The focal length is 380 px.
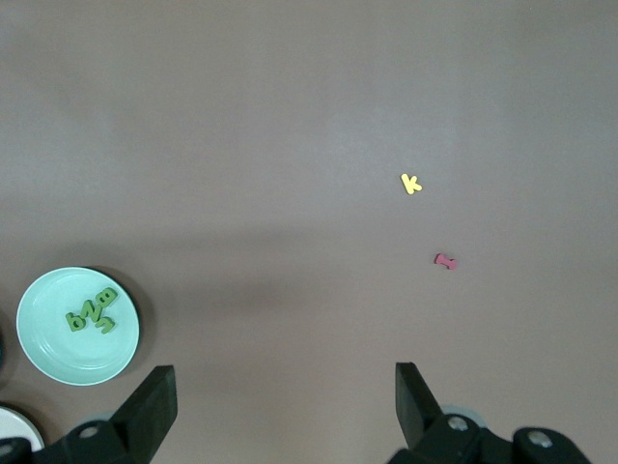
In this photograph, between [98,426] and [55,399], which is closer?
[98,426]

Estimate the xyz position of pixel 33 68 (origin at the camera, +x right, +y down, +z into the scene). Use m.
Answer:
(-0.432, -0.257, 0.576)

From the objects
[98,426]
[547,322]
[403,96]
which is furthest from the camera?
[547,322]

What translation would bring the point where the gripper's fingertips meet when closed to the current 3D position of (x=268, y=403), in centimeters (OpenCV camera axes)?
(-6.1, 23.1, 47.3)

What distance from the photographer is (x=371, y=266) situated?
0.605 meters

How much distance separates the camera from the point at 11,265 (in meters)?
0.613

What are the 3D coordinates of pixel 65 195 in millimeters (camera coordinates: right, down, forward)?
(-397, -61, 599)

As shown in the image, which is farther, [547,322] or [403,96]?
[547,322]

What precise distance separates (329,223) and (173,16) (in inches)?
15.63

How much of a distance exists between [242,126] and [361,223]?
241 mm

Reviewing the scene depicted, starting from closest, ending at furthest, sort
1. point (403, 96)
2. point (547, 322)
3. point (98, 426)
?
point (98, 426), point (403, 96), point (547, 322)

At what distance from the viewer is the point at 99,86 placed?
57.8 centimetres

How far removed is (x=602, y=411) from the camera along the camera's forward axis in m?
0.629

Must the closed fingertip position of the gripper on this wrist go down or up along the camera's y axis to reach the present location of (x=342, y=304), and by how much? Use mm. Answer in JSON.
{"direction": "down", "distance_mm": 56}

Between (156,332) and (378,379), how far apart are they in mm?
380

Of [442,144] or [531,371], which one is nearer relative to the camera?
[442,144]

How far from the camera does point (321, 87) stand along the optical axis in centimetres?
57.4

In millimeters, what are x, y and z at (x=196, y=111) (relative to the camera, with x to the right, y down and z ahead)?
(-178, -190, 581)

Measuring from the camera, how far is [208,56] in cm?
57.1

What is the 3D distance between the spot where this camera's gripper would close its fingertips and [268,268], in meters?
0.448

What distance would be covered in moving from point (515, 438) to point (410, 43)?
58.7 centimetres

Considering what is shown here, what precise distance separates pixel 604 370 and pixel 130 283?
80.4 cm

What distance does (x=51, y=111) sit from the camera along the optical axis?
1.915 feet

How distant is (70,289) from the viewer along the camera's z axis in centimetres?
60.9

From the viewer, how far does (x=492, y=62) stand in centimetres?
56.6

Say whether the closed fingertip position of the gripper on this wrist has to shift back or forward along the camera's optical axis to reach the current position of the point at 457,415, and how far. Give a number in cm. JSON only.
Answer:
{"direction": "back", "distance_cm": 5.5}

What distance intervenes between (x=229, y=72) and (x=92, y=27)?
221mm
